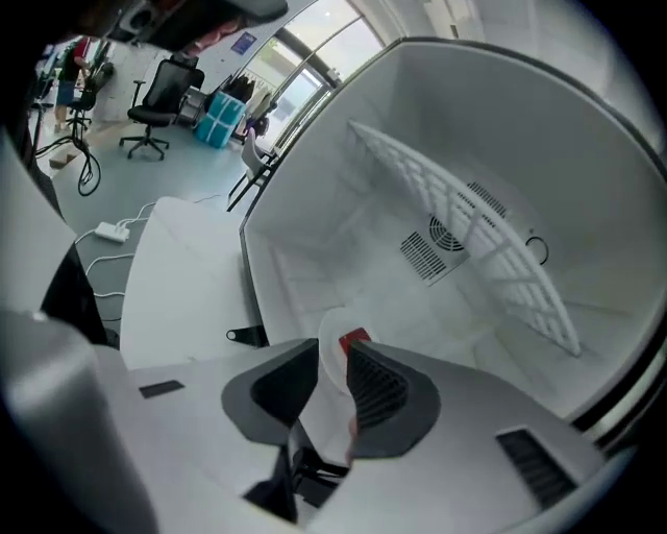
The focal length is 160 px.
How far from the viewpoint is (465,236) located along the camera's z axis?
17.6 cm

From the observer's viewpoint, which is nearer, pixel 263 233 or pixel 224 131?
pixel 263 233

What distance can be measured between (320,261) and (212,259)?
0.22m

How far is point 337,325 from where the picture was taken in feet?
0.86

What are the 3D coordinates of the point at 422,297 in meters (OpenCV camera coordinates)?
(0.163, 0.064, 0.261)

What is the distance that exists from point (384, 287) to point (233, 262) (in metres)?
0.30

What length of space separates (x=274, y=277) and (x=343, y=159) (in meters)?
0.23

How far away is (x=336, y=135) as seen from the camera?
0.653ft

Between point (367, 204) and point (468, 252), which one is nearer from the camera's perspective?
point (468, 252)

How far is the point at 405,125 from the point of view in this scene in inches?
8.52

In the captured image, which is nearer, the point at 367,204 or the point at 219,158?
the point at 367,204

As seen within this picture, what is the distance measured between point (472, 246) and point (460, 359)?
17.4 centimetres

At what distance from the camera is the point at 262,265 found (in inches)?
9.53

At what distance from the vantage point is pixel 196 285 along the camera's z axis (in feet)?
0.64

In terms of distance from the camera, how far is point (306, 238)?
13.90 inches

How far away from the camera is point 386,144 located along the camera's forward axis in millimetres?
161

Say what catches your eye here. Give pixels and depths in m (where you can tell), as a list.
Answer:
- wire shelf (470, 228)
- plate (330, 353): 0.216 m

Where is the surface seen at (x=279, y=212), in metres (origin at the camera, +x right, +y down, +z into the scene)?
(-0.099, -0.093, 0.275)
